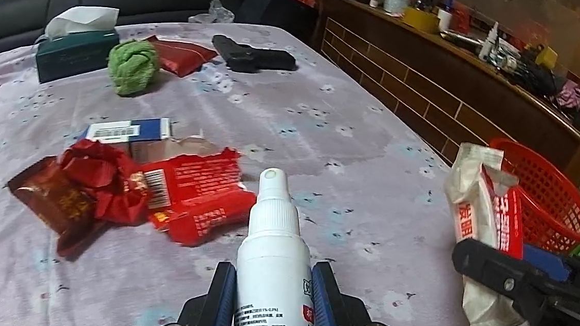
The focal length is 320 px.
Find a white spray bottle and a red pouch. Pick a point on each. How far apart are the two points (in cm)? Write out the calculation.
White spray bottle: at (274, 289), depth ~ 10.1 cm
Red pouch: at (184, 53), depth ~ 45.1 cm
Gap across the image ~ 28.6 cm
Depth gap = 45.1 - 10.1 = 35.0 cm
Straight-line distance = sqrt(gap across the image**2 + depth gap**2) = sqrt(28.6**2 + 35.0**2) = 45.2 cm
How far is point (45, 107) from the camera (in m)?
0.33
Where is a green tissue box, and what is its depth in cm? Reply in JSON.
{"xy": [76, 51], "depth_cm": 38.0}
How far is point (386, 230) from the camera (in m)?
0.26
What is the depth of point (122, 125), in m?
0.25
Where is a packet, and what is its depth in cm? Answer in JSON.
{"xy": [484, 218], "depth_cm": 14.4}
